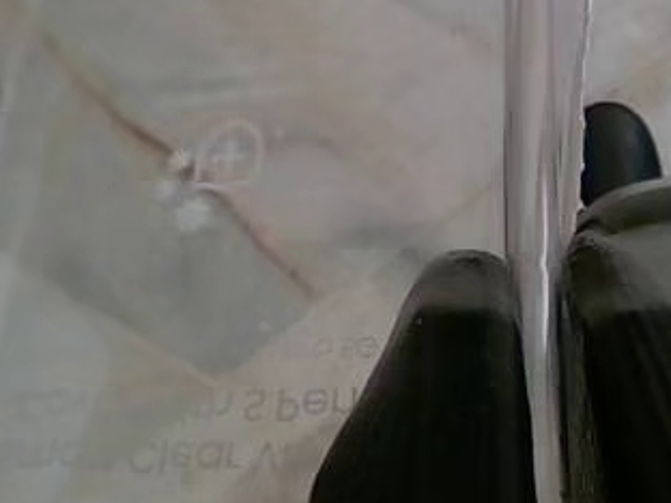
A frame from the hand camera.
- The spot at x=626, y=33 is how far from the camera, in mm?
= 587
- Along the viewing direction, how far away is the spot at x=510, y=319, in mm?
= 75
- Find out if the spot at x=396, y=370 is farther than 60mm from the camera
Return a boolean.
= true
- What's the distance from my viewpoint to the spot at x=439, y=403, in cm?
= 6.6
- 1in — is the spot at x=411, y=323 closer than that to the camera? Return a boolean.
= false
